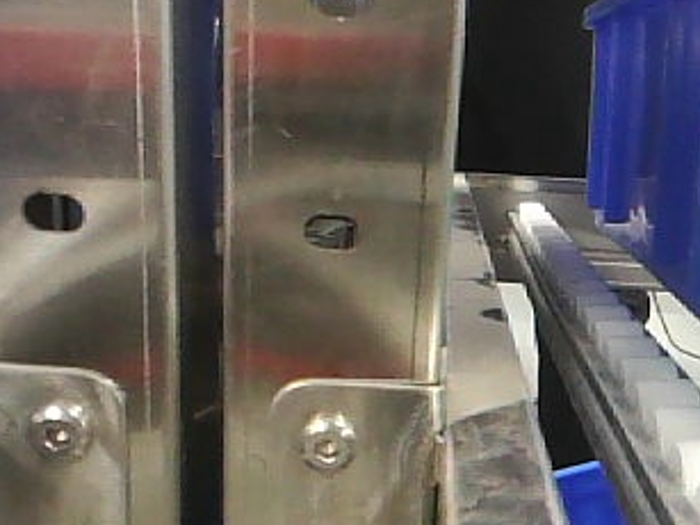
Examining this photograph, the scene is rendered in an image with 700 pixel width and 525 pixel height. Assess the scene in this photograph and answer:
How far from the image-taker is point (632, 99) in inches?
26.90

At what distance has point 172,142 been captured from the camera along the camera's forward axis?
238mm

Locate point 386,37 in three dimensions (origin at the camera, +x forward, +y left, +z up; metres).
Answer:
(0.241, -0.008, 0.048)

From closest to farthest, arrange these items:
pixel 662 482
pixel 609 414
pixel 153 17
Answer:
pixel 153 17
pixel 662 482
pixel 609 414

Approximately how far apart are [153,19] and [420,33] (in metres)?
0.055

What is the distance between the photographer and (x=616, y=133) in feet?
2.433

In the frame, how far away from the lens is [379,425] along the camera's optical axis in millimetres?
270

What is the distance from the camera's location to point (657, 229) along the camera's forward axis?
60.9 cm

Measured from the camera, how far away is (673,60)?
56.6 centimetres

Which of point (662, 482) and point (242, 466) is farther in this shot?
point (662, 482)

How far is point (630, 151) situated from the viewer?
2.291ft

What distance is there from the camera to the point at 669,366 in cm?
50.2

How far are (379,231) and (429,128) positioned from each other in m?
0.026

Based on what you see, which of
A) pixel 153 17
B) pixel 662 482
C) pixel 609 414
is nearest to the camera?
pixel 153 17

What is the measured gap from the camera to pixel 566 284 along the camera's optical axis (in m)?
0.663

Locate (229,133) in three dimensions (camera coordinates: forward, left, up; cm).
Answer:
(25.2, 2.7, 2.9)

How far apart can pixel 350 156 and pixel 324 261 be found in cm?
2.5

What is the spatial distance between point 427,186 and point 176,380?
2.75 inches

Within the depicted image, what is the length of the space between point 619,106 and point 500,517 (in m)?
0.545

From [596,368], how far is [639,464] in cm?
12.6

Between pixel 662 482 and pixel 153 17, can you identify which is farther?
pixel 662 482

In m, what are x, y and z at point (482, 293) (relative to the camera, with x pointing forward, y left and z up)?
(0.356, -0.042, -0.010)
